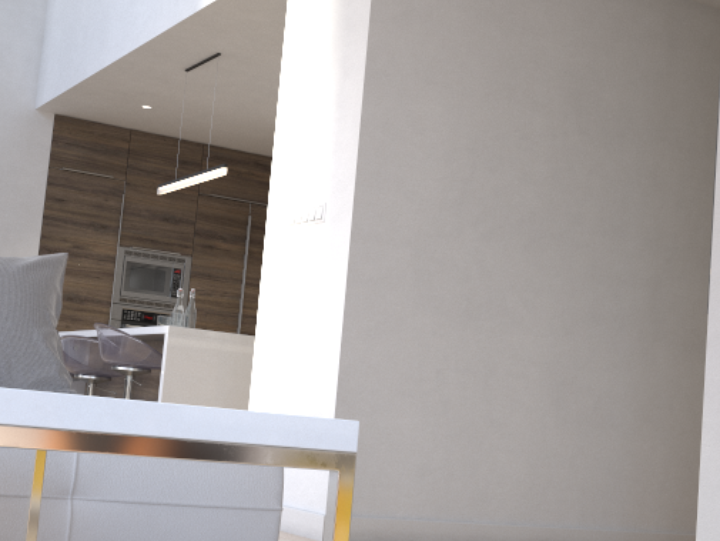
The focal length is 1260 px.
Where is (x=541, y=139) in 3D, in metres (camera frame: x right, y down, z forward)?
(0.76, -0.55, 5.36)

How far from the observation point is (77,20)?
334 inches

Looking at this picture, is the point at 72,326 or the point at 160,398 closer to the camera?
the point at 160,398

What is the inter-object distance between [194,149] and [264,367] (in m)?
4.72

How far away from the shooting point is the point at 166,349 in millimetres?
6315

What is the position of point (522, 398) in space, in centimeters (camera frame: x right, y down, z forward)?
(67, 53, 523)

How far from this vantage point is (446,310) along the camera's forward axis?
5064mm

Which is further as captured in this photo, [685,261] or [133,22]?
[133,22]

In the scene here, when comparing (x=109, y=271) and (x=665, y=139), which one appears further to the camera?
(x=109, y=271)

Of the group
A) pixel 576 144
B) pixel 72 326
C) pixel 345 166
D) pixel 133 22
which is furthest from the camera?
pixel 72 326

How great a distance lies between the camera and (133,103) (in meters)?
8.70

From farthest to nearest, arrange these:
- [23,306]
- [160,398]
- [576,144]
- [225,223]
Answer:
[225,223] > [160,398] > [576,144] > [23,306]

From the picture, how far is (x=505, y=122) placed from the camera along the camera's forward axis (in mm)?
5270

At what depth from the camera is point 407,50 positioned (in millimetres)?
5039

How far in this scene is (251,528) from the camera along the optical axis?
2839 mm

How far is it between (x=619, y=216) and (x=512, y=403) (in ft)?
3.26

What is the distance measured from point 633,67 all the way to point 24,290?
3.26 metres

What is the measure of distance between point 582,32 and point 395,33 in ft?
3.16

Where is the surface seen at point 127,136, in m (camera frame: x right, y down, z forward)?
(-1.76, -1.01, 9.49)

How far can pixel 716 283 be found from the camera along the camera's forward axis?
4.05 metres

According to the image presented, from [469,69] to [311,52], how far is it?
26.9 inches

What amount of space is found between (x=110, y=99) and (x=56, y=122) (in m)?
0.78

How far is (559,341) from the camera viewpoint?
5345 millimetres
